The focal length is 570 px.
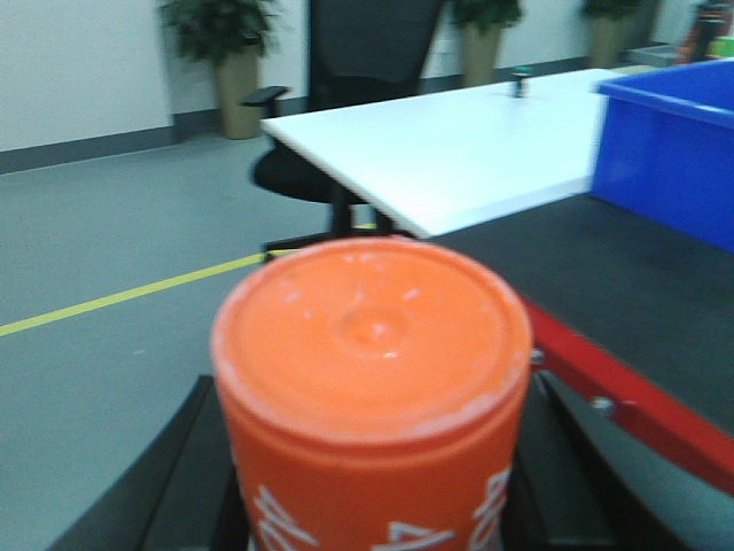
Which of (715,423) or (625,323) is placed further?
(625,323)

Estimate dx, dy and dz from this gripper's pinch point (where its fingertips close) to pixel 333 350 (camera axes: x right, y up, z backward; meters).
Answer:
(-0.005, 0.017, 0.041)

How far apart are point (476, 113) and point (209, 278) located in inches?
53.48

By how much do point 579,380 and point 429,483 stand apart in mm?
534

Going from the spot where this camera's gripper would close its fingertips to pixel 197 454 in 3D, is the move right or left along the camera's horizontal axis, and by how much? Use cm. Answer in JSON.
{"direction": "left", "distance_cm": 2.6}

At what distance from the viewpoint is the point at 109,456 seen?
1.55 meters

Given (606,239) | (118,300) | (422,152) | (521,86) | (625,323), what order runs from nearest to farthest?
(625,323) → (606,239) → (422,152) → (521,86) → (118,300)

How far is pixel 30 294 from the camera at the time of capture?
2230 millimetres

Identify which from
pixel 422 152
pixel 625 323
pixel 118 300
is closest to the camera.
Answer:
pixel 625 323

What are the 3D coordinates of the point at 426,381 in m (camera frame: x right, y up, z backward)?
(0.007, -0.016, -0.071)

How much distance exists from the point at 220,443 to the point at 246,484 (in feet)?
0.04

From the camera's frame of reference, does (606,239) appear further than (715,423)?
Yes

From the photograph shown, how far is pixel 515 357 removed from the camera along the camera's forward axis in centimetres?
7.8

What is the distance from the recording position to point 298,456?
0.219ft

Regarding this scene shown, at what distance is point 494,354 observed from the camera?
0.08m

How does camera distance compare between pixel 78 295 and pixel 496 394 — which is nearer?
pixel 496 394

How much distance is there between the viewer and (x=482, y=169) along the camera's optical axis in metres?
1.05

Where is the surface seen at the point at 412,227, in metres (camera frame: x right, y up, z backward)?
(0.069, 0.042, -0.873)

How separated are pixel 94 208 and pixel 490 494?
3.18 m

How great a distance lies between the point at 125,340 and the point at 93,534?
2.07 meters

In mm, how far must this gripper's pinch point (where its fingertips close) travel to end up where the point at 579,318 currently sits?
547

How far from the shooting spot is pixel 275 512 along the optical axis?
7.3 centimetres

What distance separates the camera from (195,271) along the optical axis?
234.9 cm

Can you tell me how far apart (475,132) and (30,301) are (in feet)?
5.99

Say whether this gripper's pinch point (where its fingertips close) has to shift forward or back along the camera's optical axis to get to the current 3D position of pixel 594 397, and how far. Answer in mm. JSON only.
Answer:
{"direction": "forward", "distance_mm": 417}

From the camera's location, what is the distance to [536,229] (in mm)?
804

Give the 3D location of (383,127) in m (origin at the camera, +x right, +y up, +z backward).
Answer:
(0.038, 0.296, -1.325)
